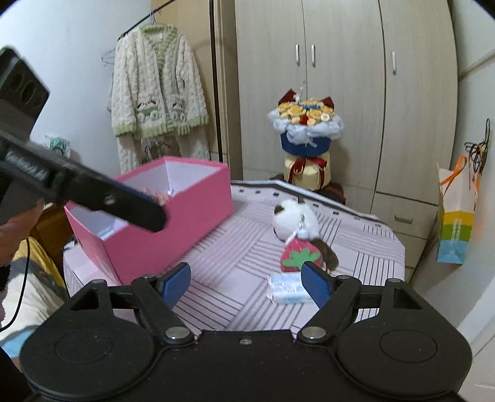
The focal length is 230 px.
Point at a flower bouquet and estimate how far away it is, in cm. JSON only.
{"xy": [306, 139], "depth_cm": 74.5}
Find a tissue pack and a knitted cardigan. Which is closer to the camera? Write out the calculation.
Tissue pack: at (286, 288), depth ≈ 29.7 cm
Knitted cardigan: at (157, 86), depth ≈ 99.5 cm
Compare the depths: 29.7 < 99.5
Closer: tissue pack
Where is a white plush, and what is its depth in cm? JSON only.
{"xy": [296, 219], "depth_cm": 36.2}
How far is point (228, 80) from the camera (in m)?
1.177
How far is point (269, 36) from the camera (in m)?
0.826
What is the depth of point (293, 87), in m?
0.907
